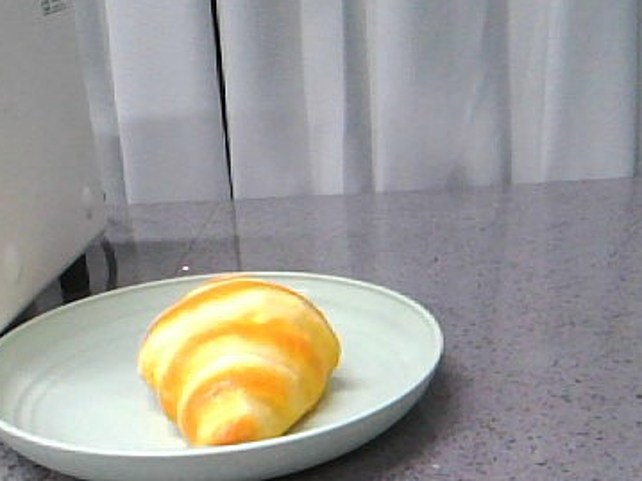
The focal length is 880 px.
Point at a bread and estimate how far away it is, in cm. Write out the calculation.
Position in the image: (240, 358)
Endpoints: (166, 416), (313, 305)
Size in pixels = sqrt((313 - 166)**2 + (416 - 305)**2) = 184 px
Physical size ~ 7.5 cm
Depth = focal length * physical size / size in pixels = 880 * 7.5 / 184 = 35.9 cm
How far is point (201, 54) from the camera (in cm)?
70.4
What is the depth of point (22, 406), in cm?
37.0
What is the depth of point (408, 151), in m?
0.725
